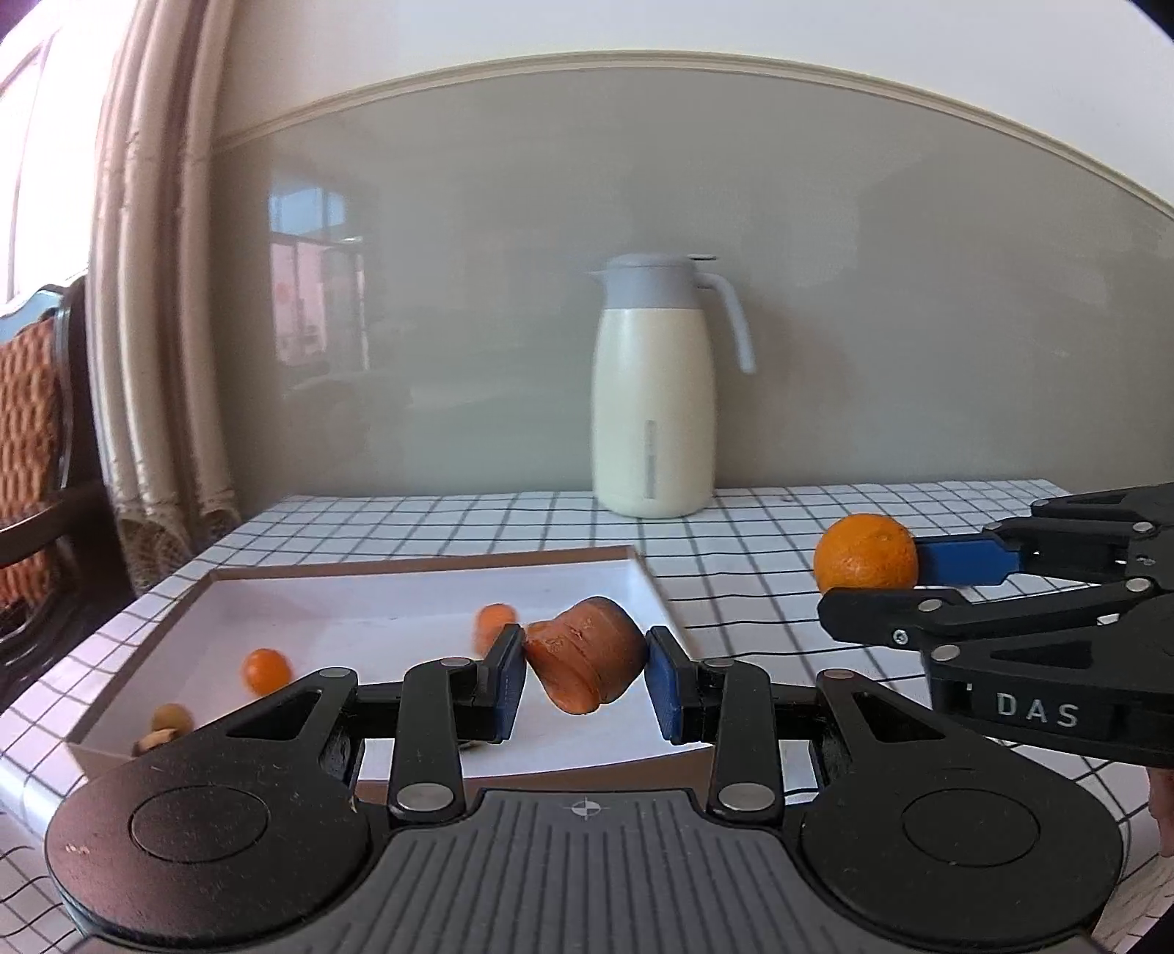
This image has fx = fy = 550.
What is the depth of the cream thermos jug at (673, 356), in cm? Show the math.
Physical size ≈ 26.8 cm
Opposite edges: (673, 255), (673, 516)
Size in pixels = 516 - 255 = 261 px
Distance from the camera = focal length · physical size / size in pixels = 550 · 26.8 / 261 = 56.5 cm
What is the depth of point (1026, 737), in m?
0.085
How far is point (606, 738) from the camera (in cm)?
26.9
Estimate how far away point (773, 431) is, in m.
0.658
